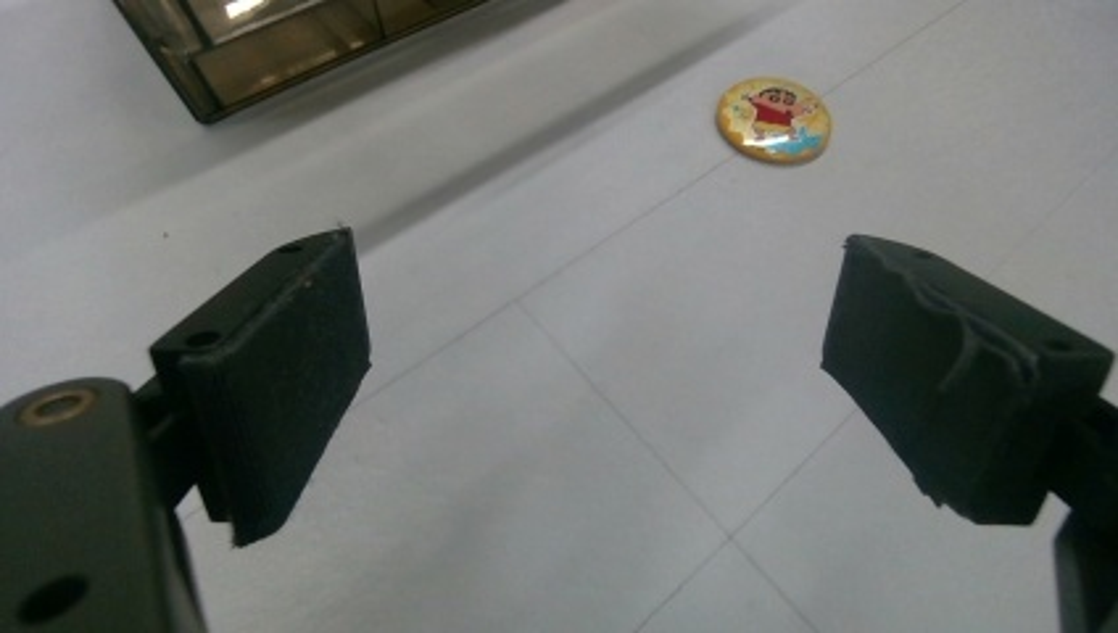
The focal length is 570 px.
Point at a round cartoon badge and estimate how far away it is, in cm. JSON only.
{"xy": [773, 117], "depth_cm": 22.1}
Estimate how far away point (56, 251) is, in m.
0.189
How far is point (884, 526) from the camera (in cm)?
15.1
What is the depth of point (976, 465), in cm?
6.9
